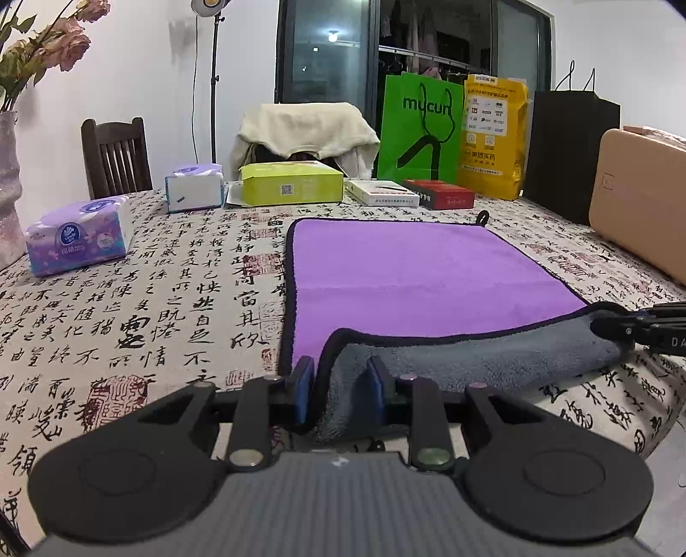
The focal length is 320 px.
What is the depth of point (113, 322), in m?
0.21
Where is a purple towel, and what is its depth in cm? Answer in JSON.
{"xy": [375, 277], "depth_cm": 28.7}
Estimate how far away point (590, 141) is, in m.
0.50
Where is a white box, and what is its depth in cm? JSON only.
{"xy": [372, 192], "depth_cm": 53.2}
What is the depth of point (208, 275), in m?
0.29
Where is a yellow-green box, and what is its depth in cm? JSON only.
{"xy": [303, 181], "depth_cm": 51.0}
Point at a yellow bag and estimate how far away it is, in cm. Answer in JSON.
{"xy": [494, 124], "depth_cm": 64.0}
